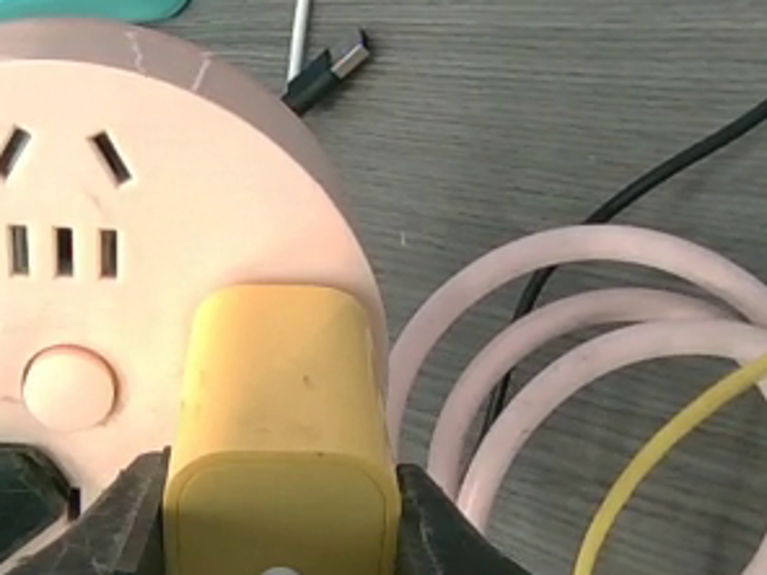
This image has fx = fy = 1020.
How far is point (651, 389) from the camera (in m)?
0.241
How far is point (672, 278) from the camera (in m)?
0.238
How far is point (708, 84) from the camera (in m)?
0.234
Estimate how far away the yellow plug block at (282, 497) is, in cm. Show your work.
Real span ≈ 2.7 cm
Edges: (167, 497), (397, 497)
Span in the image = 397 - 167 = 230 px
Distance = focal length × real span / span in the image = 1020 × 2.7 / 230 = 12.0 cm
